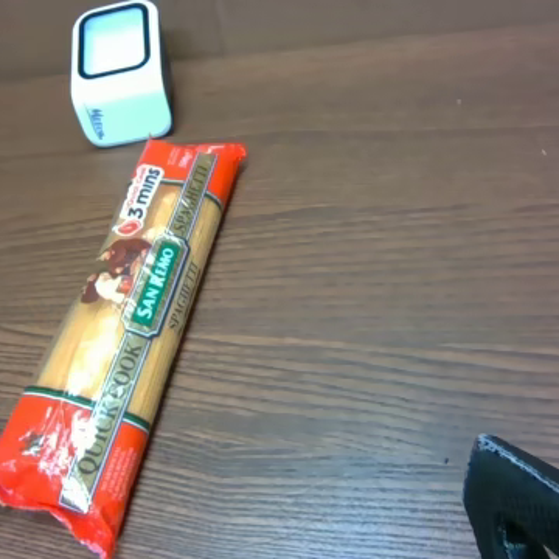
- What's the camera depth reading for the long packet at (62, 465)?
A: 7 cm B: 26 cm C: 11 cm D: 17 cm
- B: 26 cm
- which way to nudge the arm for the long packet, left or right
A: left B: right
- A: left
- For alignment with the long packet, how much vertical motion in the tool frame does the gripper need?
A: down 13 cm B: up 13 cm
- A: down 13 cm
